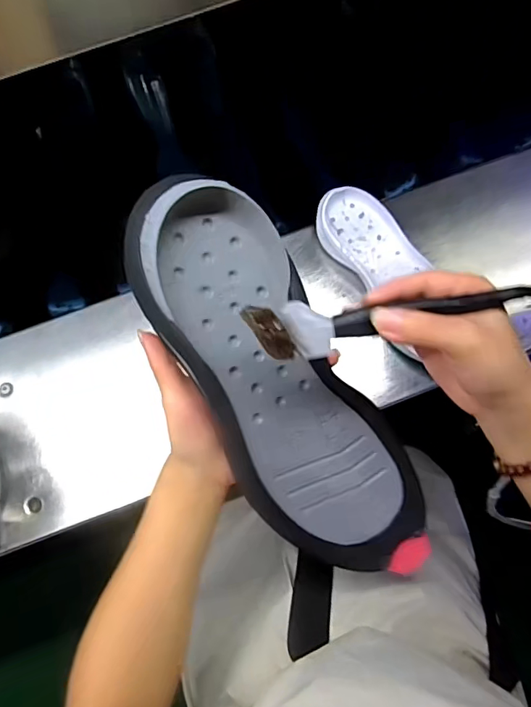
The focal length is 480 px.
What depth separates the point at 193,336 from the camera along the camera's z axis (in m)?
0.315

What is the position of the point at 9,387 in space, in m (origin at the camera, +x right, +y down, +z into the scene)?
(-0.295, 0.040, 0.562)

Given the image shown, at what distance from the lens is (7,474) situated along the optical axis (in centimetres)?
55.1

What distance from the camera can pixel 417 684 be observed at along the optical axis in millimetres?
252

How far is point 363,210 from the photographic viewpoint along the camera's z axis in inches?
22.31

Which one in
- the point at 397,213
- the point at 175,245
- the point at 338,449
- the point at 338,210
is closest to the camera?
the point at 175,245

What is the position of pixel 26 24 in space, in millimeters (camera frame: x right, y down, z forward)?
(-269, -370, 563)

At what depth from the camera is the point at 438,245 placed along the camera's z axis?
604 mm

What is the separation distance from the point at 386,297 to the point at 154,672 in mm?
294

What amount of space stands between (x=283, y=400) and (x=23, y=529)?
381 millimetres

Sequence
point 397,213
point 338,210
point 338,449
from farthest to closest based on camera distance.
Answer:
point 397,213 > point 338,210 > point 338,449

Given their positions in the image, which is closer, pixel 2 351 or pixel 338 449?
pixel 338 449

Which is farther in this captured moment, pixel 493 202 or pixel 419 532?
pixel 493 202

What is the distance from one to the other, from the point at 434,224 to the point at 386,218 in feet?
0.302

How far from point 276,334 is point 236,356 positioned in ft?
0.164

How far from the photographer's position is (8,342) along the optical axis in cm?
59.4

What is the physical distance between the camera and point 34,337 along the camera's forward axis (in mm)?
586

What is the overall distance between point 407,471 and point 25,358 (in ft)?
1.492

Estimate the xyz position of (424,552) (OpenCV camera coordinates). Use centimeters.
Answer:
(12.1, 15.2, 36.1)

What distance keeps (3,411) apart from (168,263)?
14.40 inches

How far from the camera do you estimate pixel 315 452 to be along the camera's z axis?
1.180ft

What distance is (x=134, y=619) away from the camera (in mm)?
325
